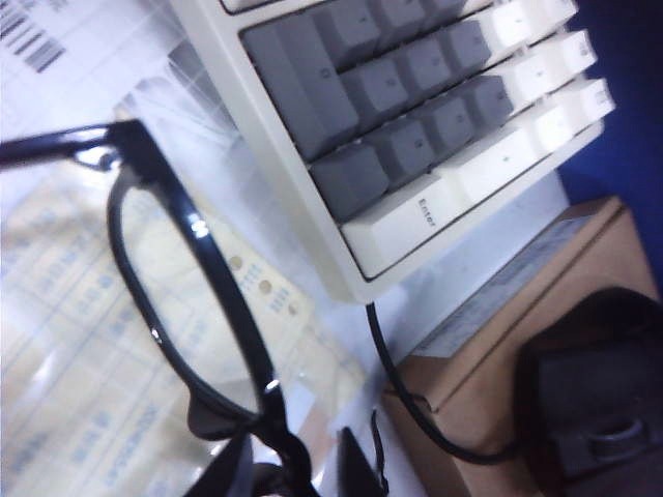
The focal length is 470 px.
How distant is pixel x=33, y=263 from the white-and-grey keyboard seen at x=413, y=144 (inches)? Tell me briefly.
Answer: The actual distance between the white-and-grey keyboard seen at x=413, y=144 and pixel x=33, y=263 is close to 4.1in.
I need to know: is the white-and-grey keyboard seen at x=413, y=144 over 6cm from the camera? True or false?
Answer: True
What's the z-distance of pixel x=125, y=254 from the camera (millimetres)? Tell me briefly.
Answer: From the viewpoint of this photo, pixel x=125, y=254 is 121mm away.
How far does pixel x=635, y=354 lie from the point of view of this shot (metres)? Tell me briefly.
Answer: Relative to the camera, pixel x=635, y=354 sits at a depth of 0.175m.
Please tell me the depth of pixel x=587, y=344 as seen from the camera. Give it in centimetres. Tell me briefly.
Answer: The range from the camera to pixel x=587, y=344 is 17.5cm.
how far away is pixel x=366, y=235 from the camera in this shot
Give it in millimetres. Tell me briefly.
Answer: The z-distance from the camera to pixel x=366, y=235 is 131mm.
